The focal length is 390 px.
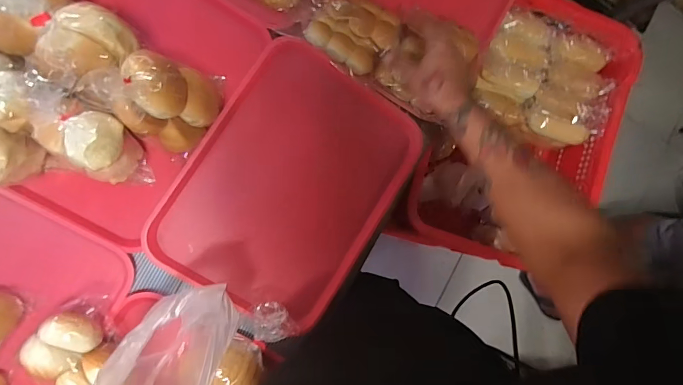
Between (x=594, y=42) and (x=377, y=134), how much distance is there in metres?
0.521

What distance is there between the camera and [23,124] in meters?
0.485

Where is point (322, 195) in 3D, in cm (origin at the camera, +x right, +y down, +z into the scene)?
(-3.3, 0.6, 66.6)

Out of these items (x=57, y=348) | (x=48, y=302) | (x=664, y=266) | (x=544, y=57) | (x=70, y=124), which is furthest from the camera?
(x=664, y=266)

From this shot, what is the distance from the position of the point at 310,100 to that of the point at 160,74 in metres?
0.235

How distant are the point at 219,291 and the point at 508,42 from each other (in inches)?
28.06

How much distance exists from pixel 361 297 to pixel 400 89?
36.1 cm

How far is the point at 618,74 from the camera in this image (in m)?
0.796

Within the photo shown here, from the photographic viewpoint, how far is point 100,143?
481 mm

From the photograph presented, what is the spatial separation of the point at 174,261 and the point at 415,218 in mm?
407

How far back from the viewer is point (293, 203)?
65.7cm

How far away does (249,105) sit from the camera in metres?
0.619

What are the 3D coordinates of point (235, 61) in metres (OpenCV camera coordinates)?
(-0.184, -0.228, 0.678)

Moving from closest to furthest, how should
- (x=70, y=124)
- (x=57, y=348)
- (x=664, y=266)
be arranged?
(x=70, y=124) < (x=57, y=348) < (x=664, y=266)

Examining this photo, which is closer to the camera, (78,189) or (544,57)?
(78,189)

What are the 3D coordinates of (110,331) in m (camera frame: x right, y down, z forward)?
(-0.340, 0.204, 0.573)

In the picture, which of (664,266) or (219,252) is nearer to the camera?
(219,252)

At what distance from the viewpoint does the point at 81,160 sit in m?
0.487

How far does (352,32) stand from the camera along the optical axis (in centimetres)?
64.1

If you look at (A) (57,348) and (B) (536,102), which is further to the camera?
(B) (536,102)

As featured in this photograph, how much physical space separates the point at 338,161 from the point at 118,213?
0.354 m

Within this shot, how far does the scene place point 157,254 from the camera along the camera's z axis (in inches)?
22.74

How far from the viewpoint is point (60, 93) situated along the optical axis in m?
0.433
